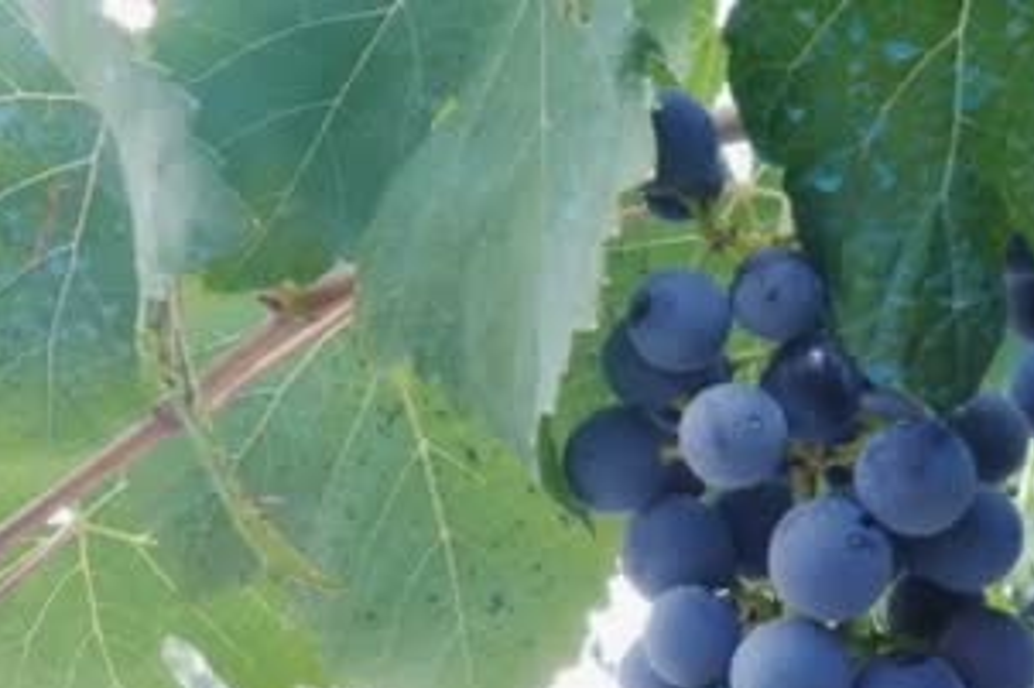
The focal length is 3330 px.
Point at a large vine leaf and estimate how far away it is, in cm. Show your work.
Location: (388, 532)
Opposite edges: (190, 306), (573, 655)
Size in the image = √((573 − 190)² + (655 − 306)²) = 518 px
Real size ≈ 10.7 cm
Distance = focal length × real size / size in the image = 3330 × 10.7 / 518 = 68.8 cm
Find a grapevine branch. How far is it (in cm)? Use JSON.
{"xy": [107, 460], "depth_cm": 63.4}
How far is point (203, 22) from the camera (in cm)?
54.6
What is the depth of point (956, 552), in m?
0.545
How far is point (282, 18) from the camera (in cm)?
54.9
